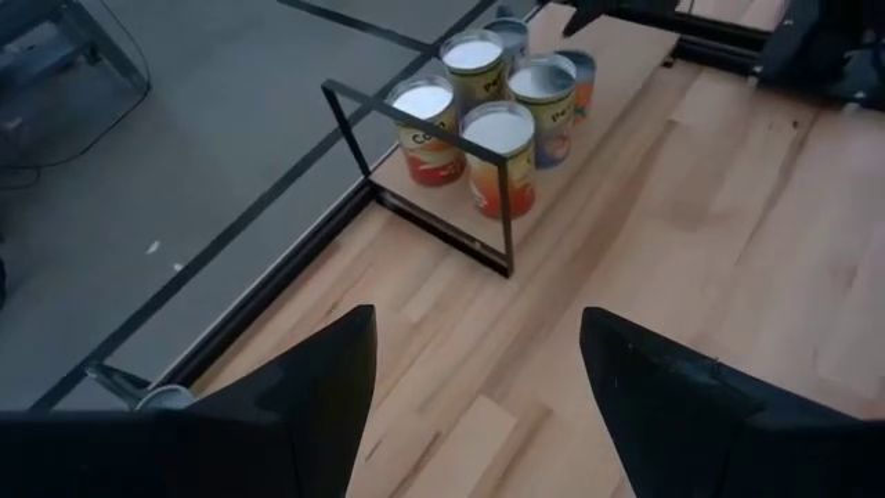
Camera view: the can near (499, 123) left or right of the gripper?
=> Right.
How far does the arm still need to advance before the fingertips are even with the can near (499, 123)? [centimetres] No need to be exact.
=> Approximately 32 cm.
